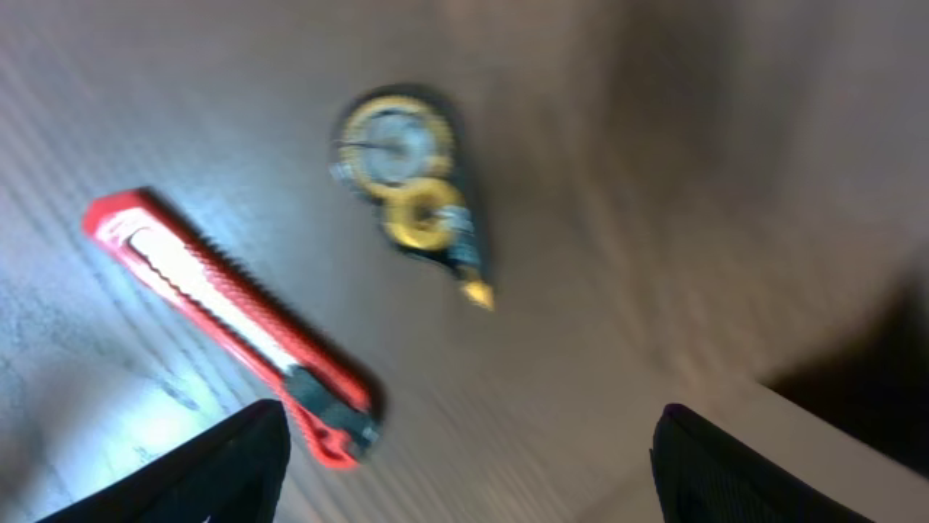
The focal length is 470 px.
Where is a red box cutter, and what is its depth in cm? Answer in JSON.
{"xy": [134, 224], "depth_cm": 17.9}
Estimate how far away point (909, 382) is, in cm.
26.4
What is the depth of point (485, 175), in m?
0.204
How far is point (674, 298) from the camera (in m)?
0.230
